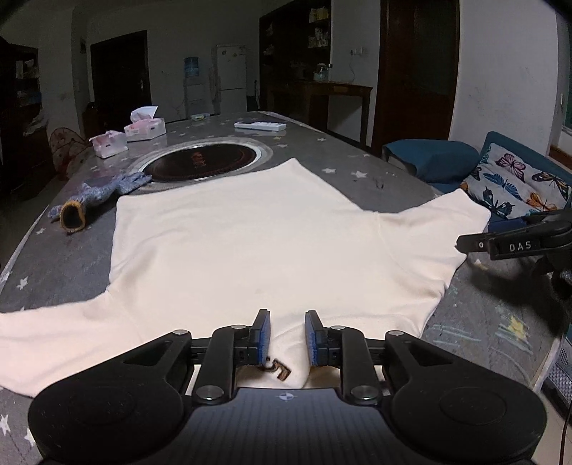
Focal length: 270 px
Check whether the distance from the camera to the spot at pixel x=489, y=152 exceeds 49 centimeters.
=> Yes
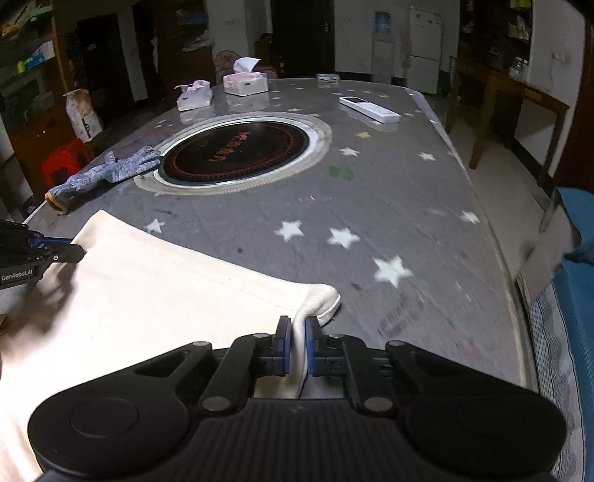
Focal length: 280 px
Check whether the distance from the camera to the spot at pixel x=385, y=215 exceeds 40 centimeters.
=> No
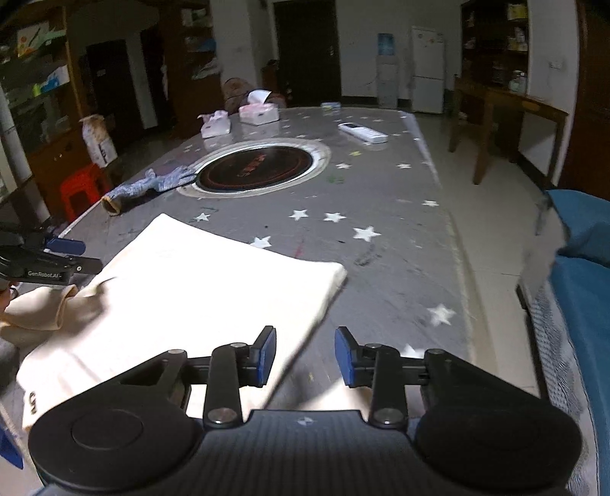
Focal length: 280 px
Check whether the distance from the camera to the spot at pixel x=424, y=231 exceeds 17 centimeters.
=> Yes
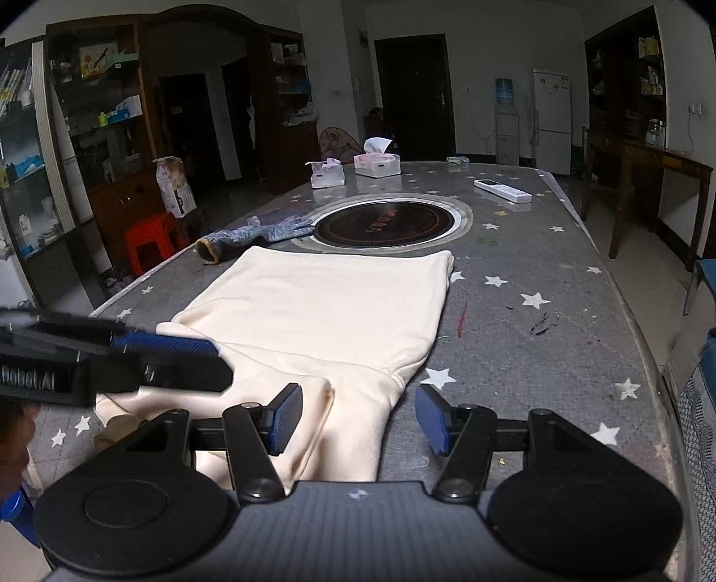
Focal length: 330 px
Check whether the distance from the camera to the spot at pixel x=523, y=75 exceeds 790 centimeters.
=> No
